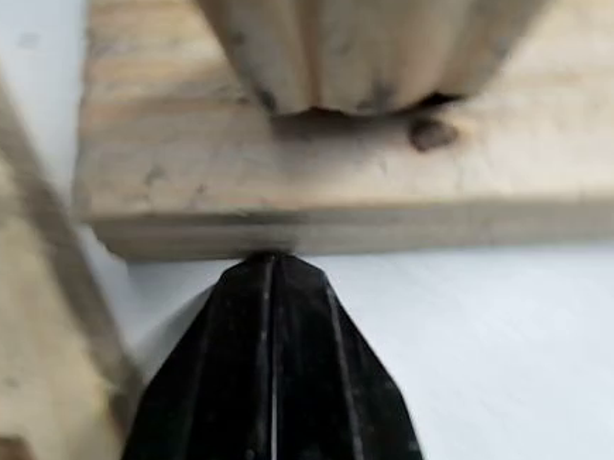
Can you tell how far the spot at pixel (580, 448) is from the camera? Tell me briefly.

The spot at pixel (580, 448) lies at roughly 89 mm from the camera.

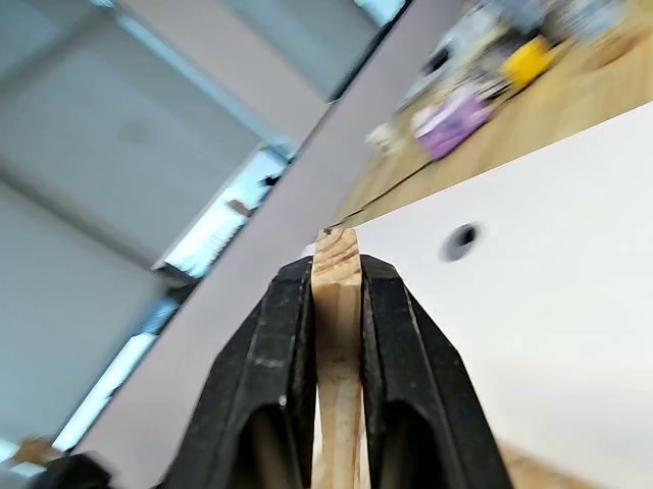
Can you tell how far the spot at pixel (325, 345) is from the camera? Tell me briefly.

The spot at pixel (325, 345) lies at roughly 80 mm from the camera.

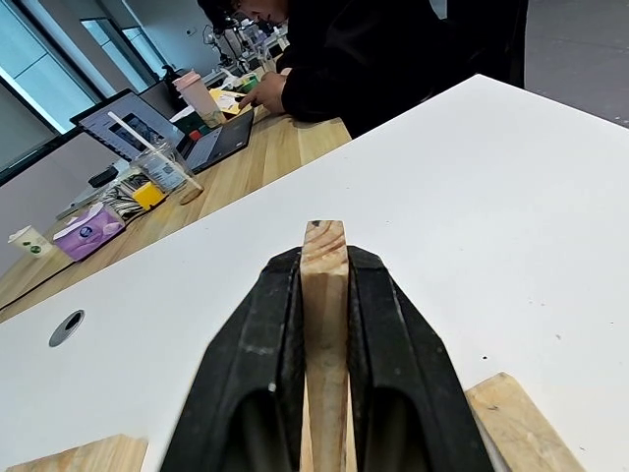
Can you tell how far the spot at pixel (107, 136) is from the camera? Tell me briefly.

The spot at pixel (107, 136) lies at roughly 782 mm from the camera.

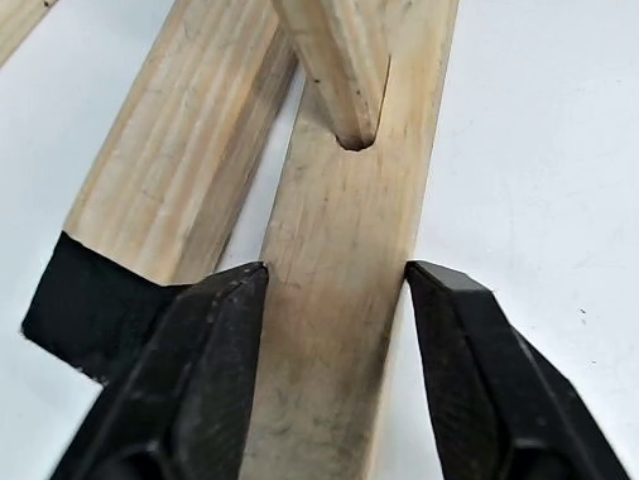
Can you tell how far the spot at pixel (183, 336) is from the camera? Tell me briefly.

The spot at pixel (183, 336) lies at roughly 62 mm from the camera.

